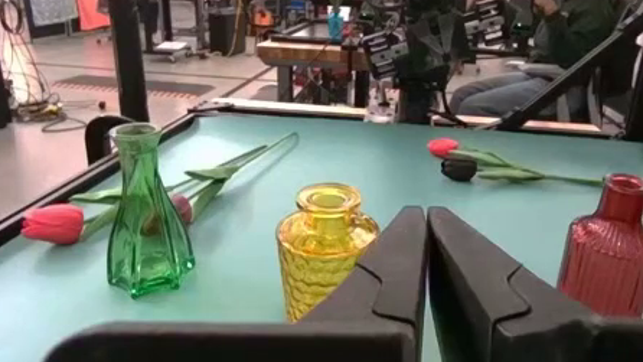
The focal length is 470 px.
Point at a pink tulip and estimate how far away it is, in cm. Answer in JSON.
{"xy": [52, 225], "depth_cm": 41.0}
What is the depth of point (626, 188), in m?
0.31
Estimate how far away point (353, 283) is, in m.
0.07
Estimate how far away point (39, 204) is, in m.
0.46
